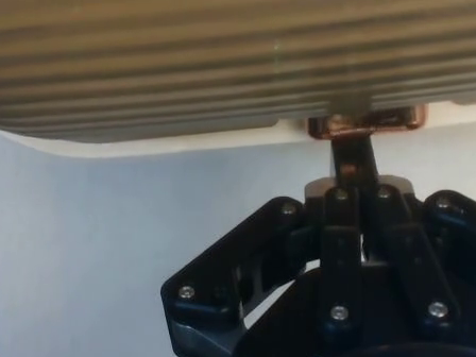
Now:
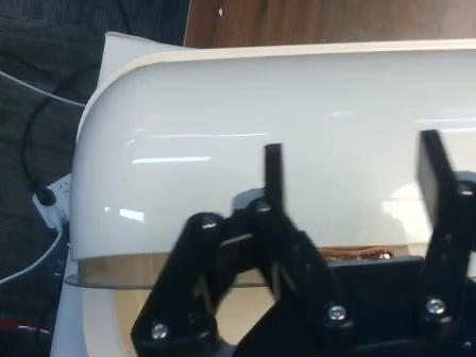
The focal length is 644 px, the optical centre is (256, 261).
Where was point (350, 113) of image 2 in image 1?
out of view
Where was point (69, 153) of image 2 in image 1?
out of view
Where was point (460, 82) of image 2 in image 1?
out of view
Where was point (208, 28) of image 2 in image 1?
out of view
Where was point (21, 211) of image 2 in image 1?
out of view
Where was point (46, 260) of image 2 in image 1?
out of view
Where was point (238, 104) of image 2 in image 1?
out of view
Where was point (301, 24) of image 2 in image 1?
out of view
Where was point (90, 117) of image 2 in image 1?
out of view
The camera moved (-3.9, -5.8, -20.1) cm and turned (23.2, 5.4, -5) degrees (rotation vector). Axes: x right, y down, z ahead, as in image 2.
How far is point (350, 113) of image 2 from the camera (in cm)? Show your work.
Match in image 1: out of view, so can't triangulate
Depth by eye ≈ 34.4 cm
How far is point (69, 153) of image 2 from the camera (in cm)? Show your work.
Match in image 1: out of view, so can't triangulate
Depth by eye ≈ 140.8 cm
